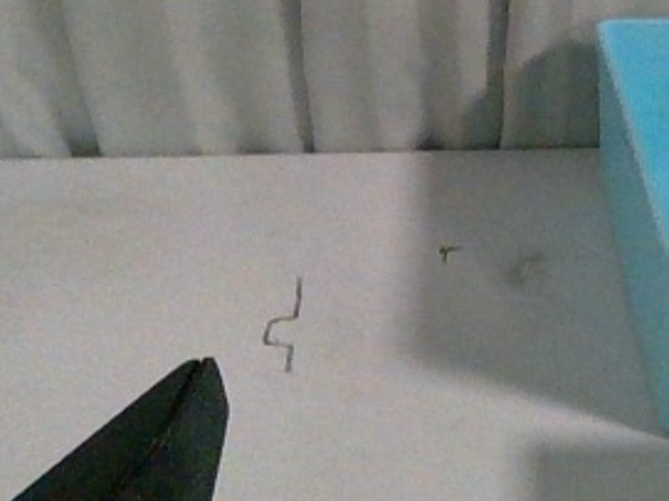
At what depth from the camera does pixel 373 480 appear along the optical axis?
425 mm

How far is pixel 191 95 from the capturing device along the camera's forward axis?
622 mm

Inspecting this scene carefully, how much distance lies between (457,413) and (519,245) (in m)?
0.129

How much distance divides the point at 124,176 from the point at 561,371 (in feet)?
1.033

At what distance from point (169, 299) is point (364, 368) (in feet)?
0.389

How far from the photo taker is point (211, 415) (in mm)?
103

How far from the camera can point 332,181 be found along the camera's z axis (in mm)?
617

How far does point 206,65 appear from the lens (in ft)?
1.996

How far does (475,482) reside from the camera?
41.7cm

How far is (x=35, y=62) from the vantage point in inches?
24.48

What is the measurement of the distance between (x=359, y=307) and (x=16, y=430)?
165mm

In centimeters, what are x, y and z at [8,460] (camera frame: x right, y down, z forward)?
(-13.6, 8.8, 46.2)

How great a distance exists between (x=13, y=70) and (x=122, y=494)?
0.577m

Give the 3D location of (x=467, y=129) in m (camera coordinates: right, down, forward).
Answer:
(0.086, -0.078, 0.626)

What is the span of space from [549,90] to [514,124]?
0.035 meters

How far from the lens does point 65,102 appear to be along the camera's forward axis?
642 millimetres

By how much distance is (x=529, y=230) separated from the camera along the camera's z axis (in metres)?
0.556

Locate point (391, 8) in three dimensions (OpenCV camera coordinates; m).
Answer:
(0.033, -0.140, 0.565)
